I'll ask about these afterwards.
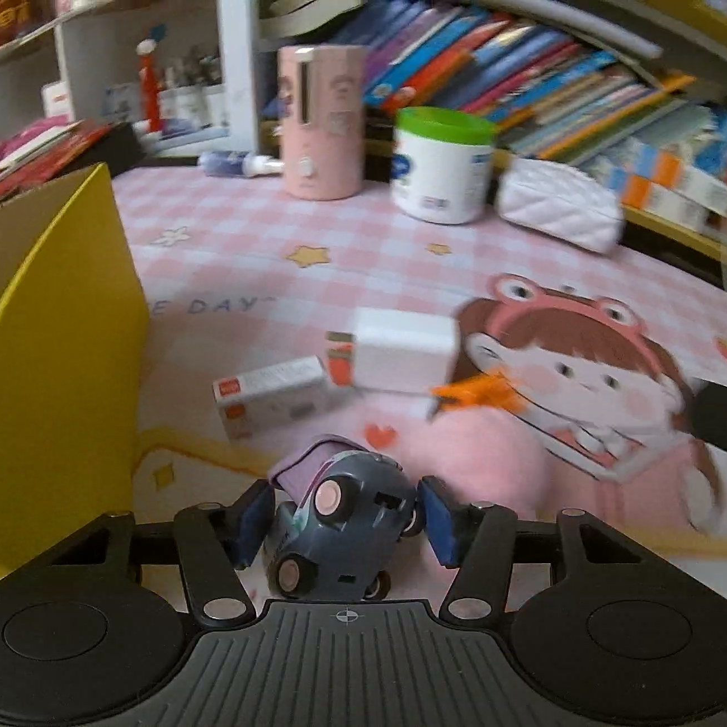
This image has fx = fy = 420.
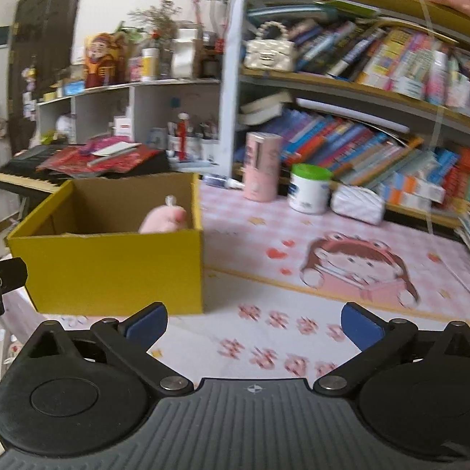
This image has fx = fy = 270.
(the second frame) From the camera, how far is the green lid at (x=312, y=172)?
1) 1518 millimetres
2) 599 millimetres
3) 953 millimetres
2
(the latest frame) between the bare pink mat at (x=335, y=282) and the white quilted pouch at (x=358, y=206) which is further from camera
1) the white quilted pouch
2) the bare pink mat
1
